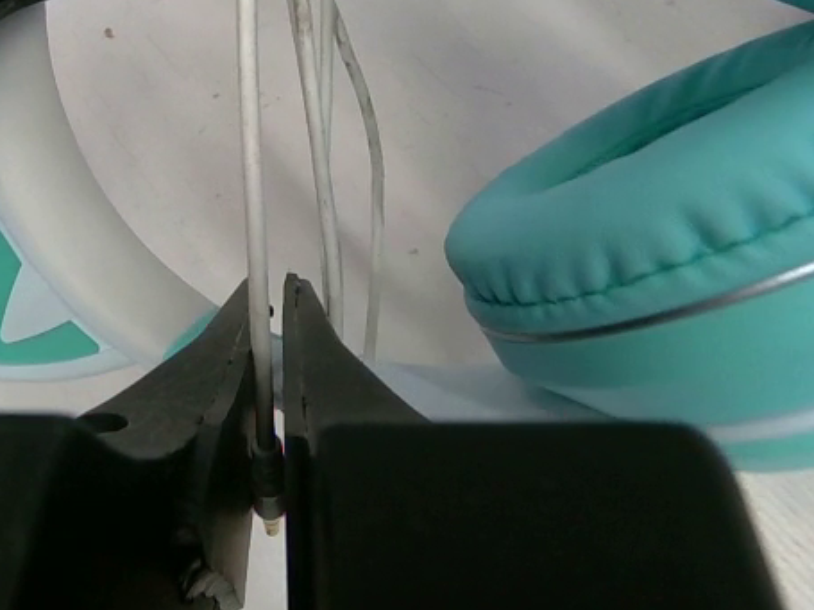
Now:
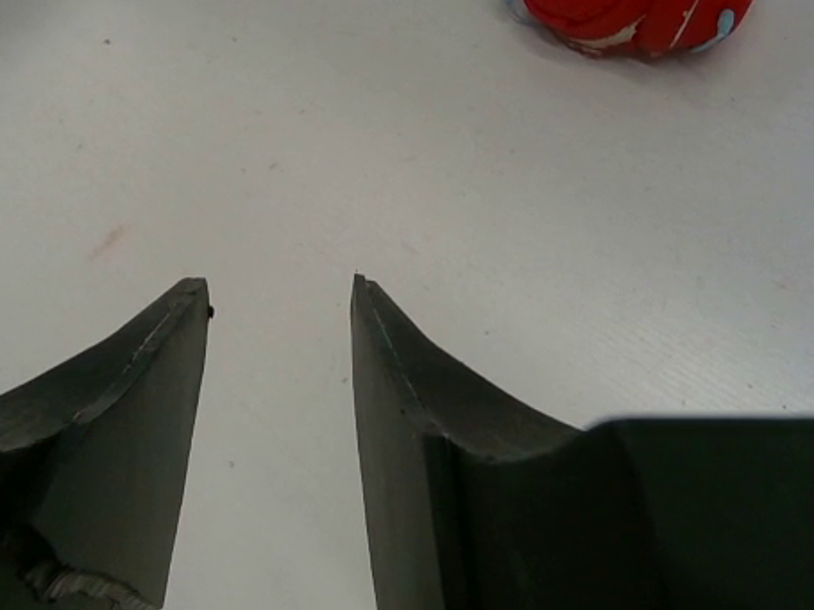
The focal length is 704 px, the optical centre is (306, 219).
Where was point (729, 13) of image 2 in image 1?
out of view
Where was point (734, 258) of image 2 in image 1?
out of view
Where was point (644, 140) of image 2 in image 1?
out of view
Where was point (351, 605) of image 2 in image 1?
out of view
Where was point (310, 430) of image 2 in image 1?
out of view
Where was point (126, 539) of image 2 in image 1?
on the gripper
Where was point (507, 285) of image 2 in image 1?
out of view
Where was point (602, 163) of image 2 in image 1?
out of view
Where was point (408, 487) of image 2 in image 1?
on the gripper
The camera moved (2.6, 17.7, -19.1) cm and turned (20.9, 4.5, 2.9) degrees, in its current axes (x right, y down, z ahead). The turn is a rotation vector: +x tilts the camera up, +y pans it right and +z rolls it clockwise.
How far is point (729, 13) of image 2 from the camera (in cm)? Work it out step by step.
Same point in image 1: out of view, so can't triangulate
Estimated depth ~ 34.8 cm
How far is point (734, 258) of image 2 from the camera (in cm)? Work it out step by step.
Same point in image 1: out of view, so can't triangulate
Estimated depth ~ 32.7 cm
